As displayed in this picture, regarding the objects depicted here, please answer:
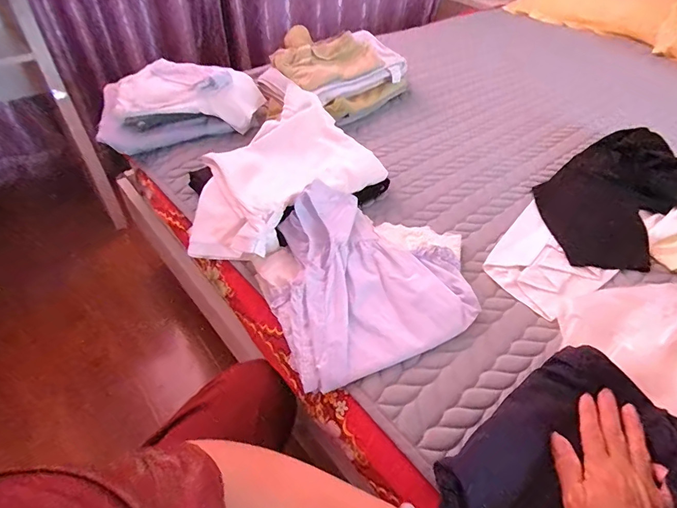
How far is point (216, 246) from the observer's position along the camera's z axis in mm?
623

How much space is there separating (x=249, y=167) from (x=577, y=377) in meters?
0.590

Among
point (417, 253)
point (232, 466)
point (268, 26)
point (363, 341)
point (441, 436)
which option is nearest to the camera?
point (232, 466)

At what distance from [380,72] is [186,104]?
44.6 centimetres

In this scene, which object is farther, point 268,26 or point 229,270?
point 268,26

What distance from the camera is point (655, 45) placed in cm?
138.6

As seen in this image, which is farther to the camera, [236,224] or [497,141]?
[497,141]

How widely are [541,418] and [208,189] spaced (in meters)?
0.570

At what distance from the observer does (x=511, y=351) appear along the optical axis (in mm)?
500

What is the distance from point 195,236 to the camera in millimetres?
640

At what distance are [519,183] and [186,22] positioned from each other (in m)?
1.387

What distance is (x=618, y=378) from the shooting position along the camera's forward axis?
1.408ft

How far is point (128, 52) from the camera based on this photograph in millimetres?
1506

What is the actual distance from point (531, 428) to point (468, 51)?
1.250m

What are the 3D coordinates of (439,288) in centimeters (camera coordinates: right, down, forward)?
(13.3, 4.5, 52.8)

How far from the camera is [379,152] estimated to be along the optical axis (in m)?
0.816

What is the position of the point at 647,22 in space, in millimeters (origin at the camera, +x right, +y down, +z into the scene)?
(1081, -811, 1393)

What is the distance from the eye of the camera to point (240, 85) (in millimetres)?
869

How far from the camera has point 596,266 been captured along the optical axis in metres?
0.597

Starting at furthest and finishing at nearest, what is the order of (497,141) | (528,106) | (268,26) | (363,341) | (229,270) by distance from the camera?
(268,26), (528,106), (497,141), (229,270), (363,341)

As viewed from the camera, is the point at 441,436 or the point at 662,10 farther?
the point at 662,10

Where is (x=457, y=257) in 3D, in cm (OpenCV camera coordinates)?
(17.0, 0.5, 57.4)

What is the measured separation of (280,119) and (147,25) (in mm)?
1025
